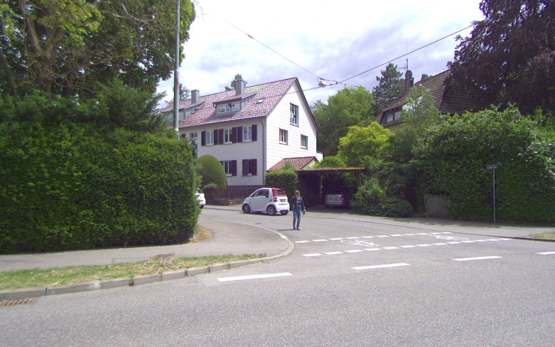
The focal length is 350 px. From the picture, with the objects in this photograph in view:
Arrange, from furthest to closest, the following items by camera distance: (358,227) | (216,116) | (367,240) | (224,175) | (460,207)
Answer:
1. (216,116)
2. (224,175)
3. (460,207)
4. (358,227)
5. (367,240)

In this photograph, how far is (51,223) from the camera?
8611mm

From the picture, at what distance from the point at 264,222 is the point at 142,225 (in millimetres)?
6681

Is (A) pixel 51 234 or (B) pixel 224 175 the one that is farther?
(B) pixel 224 175

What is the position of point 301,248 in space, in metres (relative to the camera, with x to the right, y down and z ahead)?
(0.67, 2.00, 9.63)

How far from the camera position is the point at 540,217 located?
17.2m

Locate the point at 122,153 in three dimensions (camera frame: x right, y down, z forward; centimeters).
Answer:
(-430, -54, 945)

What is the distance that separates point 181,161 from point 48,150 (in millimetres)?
3398

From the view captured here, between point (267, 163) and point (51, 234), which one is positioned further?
point (267, 163)

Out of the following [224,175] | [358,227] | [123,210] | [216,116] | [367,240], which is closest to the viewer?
[123,210]

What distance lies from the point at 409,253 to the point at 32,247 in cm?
970

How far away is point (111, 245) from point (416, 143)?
16731 mm

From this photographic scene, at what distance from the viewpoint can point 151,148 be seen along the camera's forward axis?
9.97m

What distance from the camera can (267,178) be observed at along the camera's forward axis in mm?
23816

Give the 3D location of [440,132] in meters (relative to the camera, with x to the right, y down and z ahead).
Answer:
(8.91, -2.13, 19.54)

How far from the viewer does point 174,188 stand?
998 centimetres

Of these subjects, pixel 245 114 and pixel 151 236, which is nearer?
pixel 151 236

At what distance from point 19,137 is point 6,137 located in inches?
11.0

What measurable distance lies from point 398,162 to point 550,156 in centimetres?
697

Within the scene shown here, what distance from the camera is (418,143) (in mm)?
20263

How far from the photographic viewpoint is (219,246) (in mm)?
9502

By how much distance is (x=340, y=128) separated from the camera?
52029 mm

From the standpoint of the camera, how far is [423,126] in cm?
2346
